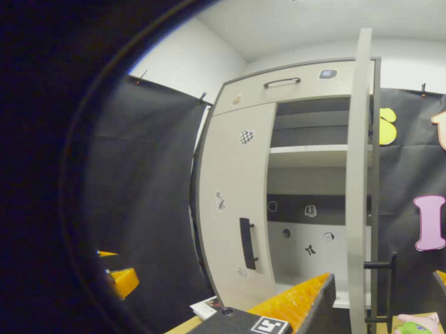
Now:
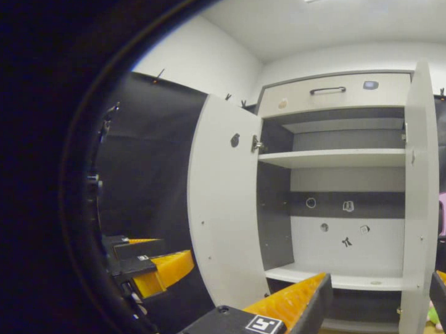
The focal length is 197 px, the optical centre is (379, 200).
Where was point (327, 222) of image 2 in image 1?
[289, 227]
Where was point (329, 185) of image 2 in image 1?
[291, 188]
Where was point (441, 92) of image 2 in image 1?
[422, 87]
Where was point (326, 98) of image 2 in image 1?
[280, 90]
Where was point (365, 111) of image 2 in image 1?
[321, 103]
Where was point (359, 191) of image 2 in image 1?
[322, 194]
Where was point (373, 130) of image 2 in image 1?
[339, 126]
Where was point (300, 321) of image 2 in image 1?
on the gripper
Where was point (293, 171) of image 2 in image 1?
hidden
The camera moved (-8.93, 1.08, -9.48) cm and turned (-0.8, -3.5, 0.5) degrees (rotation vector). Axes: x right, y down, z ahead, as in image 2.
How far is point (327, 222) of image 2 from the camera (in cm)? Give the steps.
In image 1: (289, 227)
Lens distortion: too large to triangulate
Depth by eye ~ 88.0 cm
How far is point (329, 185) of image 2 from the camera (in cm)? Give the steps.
In image 1: (291, 188)
Lens distortion: too large to triangulate
Depth by eye ~ 85.6 cm
